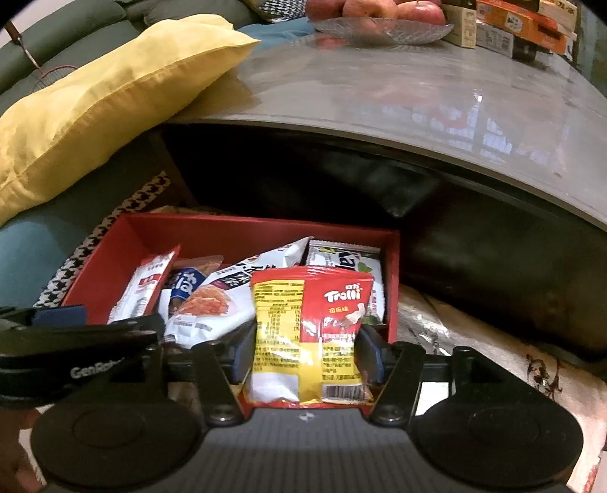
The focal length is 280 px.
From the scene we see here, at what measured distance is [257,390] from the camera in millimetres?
121

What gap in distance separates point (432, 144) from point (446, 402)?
123 millimetres

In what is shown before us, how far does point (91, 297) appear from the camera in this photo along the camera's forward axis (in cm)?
22.3

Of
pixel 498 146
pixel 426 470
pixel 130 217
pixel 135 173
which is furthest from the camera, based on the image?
pixel 135 173

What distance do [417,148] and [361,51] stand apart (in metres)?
0.265

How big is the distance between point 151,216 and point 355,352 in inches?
9.50

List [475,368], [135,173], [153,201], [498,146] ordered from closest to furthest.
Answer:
[475,368] < [498,146] < [135,173] < [153,201]

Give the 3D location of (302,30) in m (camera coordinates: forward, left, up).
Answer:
(0.499, 0.007, 0.550)

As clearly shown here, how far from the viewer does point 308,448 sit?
0.154 ft

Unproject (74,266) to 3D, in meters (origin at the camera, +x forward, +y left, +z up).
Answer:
(0.248, 0.267, -0.003)

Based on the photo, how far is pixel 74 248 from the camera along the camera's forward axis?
0.245m

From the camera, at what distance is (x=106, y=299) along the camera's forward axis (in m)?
0.243

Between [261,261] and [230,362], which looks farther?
[261,261]

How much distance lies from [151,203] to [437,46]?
47.6 cm

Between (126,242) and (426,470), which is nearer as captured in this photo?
(426,470)

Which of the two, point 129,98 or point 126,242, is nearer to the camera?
point 129,98

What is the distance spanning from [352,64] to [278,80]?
83mm

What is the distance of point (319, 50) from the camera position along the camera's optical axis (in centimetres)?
31.0

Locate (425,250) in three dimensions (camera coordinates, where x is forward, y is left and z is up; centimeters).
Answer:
(20.1, -9.0, 1.1)

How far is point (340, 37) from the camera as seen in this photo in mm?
319

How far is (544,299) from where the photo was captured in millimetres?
152

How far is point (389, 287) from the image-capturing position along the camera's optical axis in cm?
18.2

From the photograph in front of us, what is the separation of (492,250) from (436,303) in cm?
9.7
